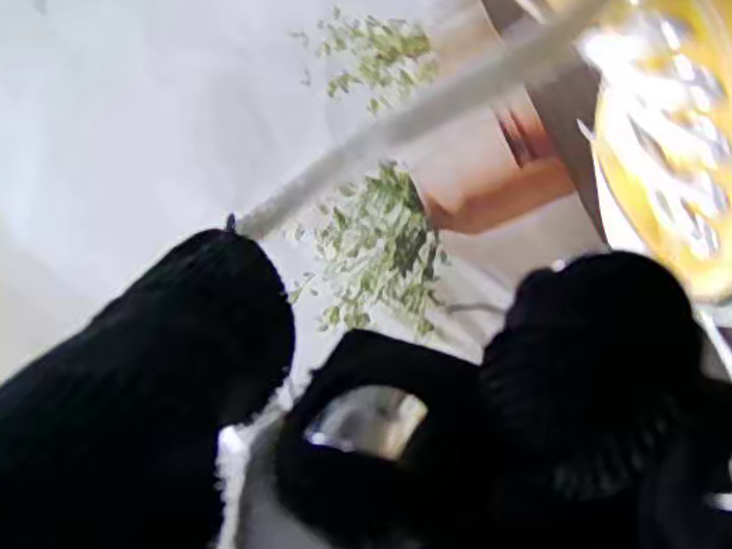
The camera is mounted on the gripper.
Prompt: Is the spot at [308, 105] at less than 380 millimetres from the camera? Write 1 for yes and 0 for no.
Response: 0

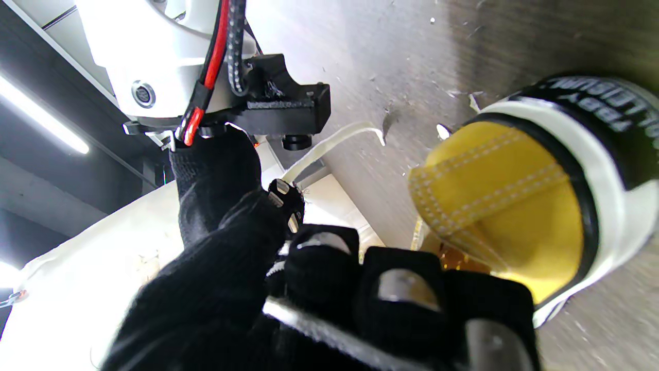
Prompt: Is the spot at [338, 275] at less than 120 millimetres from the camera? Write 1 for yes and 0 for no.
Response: 1

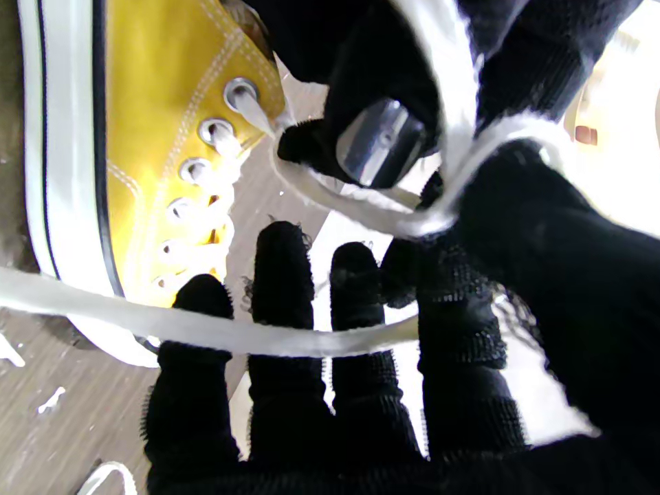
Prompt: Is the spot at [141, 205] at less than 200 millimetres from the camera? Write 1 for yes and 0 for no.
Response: 1

